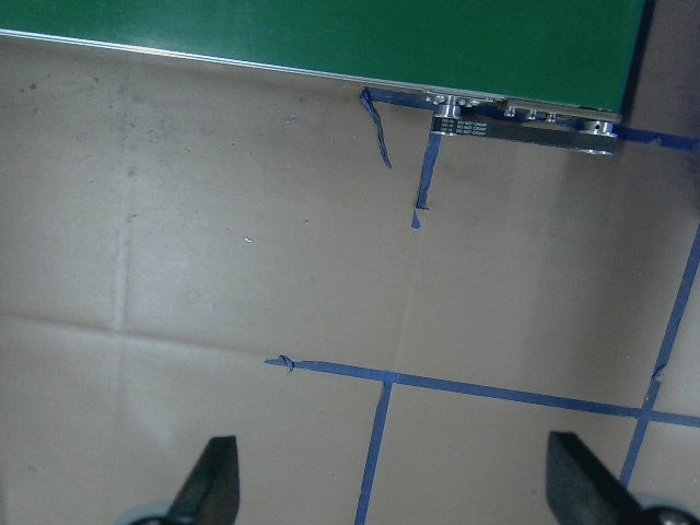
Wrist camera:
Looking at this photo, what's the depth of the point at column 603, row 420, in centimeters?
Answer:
The depth is 46.5 centimeters.
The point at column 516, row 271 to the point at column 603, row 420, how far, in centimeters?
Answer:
Best guess: 16.5 centimeters.
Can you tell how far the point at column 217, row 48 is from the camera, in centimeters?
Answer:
33.3 centimeters, roughly.
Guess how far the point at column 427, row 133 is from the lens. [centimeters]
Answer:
About 41.2 centimeters from the camera.
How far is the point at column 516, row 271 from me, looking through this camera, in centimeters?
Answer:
I'd say 43.6 centimeters.
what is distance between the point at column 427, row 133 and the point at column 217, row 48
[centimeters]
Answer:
Roughly 17.3 centimeters in a straight line.
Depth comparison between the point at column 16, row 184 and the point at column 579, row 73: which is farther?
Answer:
Farther: the point at column 16, row 184
